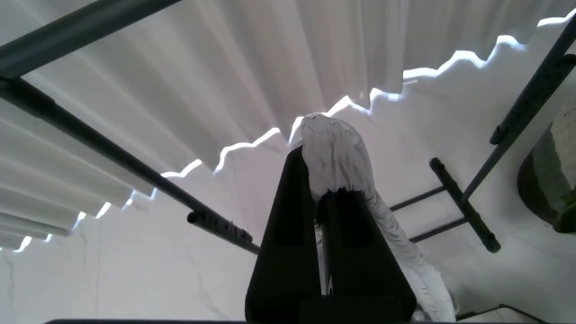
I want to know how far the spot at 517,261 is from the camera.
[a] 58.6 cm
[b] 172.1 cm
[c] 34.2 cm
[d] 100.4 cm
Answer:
d
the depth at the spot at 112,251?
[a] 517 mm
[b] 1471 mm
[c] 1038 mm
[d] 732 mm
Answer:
b
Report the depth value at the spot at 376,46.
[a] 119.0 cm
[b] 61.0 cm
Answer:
a
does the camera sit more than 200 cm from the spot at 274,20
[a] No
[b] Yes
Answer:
a
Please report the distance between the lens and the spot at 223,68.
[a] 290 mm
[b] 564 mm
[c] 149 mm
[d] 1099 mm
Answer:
d
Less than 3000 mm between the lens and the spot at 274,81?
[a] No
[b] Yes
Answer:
b
